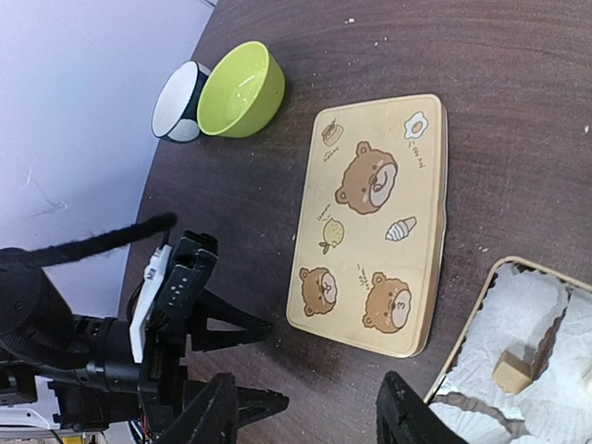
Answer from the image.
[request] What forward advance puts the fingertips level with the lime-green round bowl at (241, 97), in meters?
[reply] ~0.320 m.
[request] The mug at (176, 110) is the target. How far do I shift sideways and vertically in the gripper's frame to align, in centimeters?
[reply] 15.6 cm left, 6.9 cm up.
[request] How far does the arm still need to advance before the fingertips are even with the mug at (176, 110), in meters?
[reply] ~0.313 m.
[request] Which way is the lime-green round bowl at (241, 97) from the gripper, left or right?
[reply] Left.
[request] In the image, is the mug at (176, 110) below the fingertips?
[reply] No.
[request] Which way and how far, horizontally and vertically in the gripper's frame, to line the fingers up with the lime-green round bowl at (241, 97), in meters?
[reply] 0.073 m left, 0.079 m up.
